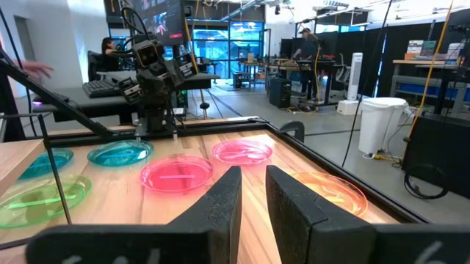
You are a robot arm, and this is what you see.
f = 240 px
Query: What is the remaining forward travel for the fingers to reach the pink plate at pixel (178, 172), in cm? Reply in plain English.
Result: Counting only the direction the gripper points, the pink plate at pixel (178, 172) is ahead of the jaw tips by 36.5cm.
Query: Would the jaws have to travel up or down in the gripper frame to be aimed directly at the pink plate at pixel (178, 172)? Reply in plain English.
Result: In the gripper's frame, pointing straight at the pink plate at pixel (178, 172) requires the gripper to move down.
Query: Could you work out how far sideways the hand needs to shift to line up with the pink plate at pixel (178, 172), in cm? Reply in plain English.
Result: The left/right gap between the gripper fingers and the pink plate at pixel (178, 172) measures 13.0cm to the left.
